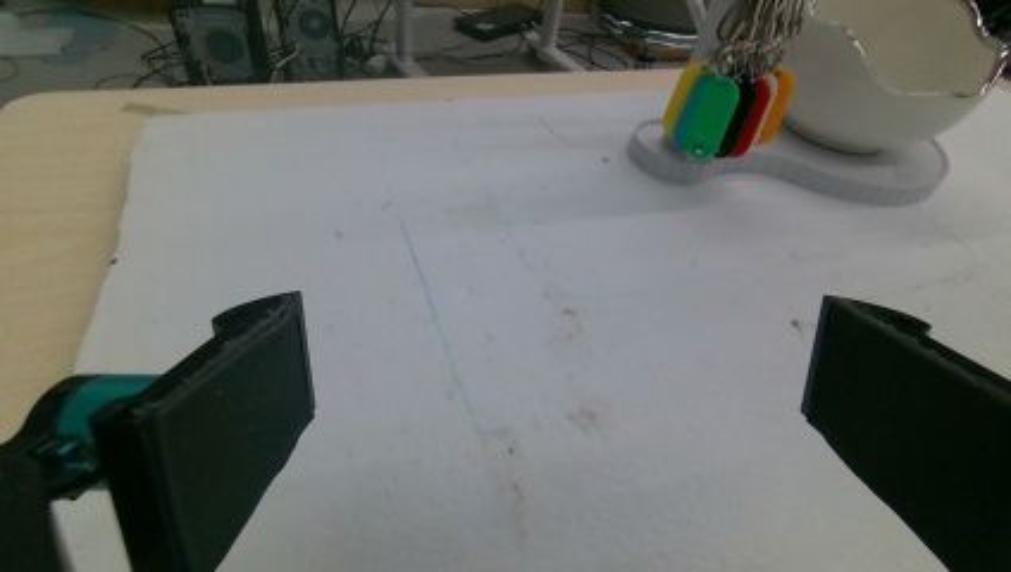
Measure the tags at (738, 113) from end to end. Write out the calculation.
Physical size ~ 6.6 cm
Endpoints: (666, 108), (780, 117)
Size in the image = sqrt((780 - 666)**2 + (117 - 108)**2) = 114 px
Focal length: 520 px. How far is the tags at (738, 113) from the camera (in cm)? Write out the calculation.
Depth = focal length * physical size / size in the image = 520 * 6.6 / 114 = 30.1 cm
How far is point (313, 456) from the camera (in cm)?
18.1
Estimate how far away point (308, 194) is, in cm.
28.2
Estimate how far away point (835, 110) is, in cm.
33.4
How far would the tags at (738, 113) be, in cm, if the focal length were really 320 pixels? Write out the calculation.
Depth = focal length * physical size / size in the image = 320 * 6.6 / 114 = 18.5 cm
